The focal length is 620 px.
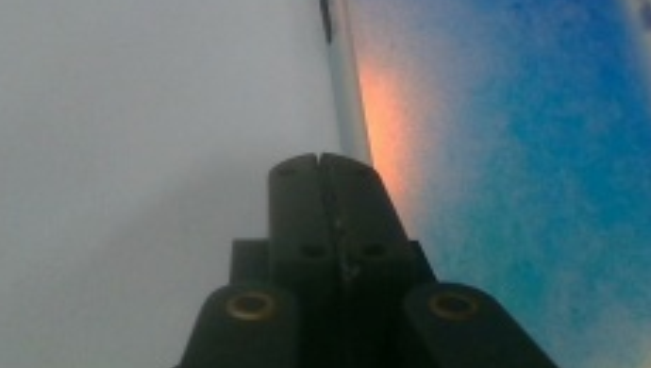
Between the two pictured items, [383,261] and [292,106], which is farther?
[292,106]

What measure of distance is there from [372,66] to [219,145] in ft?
0.118

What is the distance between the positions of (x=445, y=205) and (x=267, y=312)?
0.146 ft

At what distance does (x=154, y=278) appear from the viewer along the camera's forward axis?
107 millimetres

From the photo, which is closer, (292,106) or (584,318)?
(584,318)

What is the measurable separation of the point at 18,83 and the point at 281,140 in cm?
5.4

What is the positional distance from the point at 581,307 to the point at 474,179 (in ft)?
0.082

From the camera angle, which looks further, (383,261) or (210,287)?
(210,287)

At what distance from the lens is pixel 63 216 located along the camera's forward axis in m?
0.109

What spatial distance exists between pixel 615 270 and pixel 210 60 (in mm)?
82

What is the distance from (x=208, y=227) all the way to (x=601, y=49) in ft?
0.276

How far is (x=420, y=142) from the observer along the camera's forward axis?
10.6 centimetres

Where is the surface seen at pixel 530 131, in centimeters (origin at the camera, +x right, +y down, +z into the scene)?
(3.5, -0.9, 10.9)

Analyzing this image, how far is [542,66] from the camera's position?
11.9 cm

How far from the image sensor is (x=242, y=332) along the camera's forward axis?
6.4cm

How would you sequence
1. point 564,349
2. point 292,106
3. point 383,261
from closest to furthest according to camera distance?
point 383,261 < point 564,349 < point 292,106

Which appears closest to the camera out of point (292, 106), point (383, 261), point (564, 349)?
point (383, 261)

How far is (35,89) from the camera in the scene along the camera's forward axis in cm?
11.7

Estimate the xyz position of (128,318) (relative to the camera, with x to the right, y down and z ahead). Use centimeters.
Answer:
(-3.4, 2.3, 10.4)

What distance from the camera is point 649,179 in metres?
0.107

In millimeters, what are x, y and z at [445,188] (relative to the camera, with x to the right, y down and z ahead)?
(19, 1, 103)

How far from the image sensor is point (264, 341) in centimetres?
6.3

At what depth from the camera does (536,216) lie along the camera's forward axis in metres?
0.103
